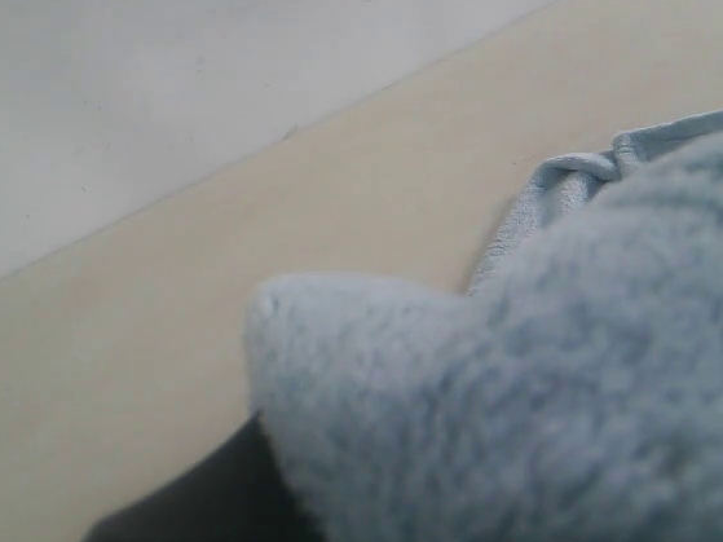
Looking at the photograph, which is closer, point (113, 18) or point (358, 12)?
point (113, 18)

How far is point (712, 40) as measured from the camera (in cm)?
67.1

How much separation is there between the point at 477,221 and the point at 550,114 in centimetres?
18.0

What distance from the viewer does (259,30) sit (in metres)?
0.630

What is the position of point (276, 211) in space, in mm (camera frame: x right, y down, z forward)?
(-81, -56, 597)

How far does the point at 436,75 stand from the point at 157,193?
0.350 m

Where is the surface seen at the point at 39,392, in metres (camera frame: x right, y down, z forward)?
(-0.238, 0.089, 0.481)

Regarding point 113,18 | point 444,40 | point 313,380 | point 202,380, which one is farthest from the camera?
point 444,40

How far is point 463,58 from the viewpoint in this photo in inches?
30.22

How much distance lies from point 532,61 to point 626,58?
3.93 inches

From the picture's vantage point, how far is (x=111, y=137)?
0.602 metres

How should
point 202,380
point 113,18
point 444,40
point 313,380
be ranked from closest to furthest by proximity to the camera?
1. point 313,380
2. point 202,380
3. point 113,18
4. point 444,40

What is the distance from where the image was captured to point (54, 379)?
0.489 metres

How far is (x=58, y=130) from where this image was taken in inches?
22.54

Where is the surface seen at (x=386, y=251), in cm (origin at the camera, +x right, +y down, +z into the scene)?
(2.0, -1.6, 51.8)

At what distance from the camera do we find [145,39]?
1.884 ft

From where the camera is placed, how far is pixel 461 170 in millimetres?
583

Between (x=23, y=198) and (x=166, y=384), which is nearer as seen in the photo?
(x=166, y=384)

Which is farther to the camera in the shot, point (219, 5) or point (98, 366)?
point (219, 5)

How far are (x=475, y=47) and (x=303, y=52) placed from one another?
0.793ft

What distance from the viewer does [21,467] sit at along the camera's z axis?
43.2cm

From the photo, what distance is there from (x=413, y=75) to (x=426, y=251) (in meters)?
0.339

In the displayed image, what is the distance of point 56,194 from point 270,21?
268 mm
